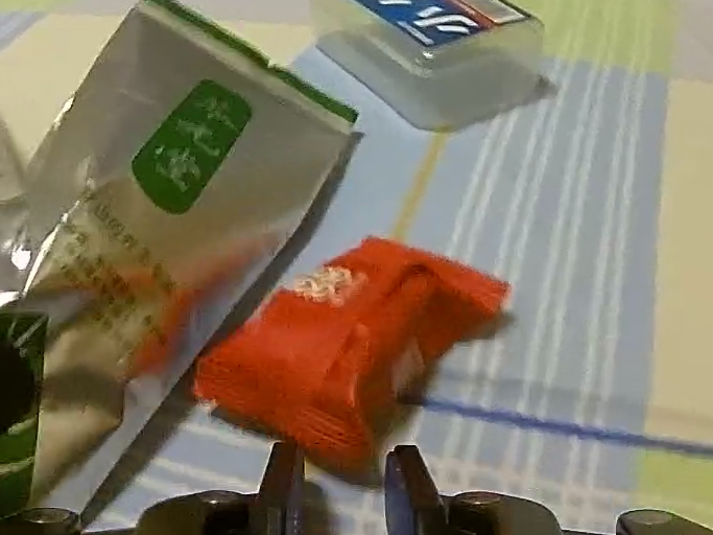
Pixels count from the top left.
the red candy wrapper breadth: 37 millimeters
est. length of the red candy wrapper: 57 millimeters
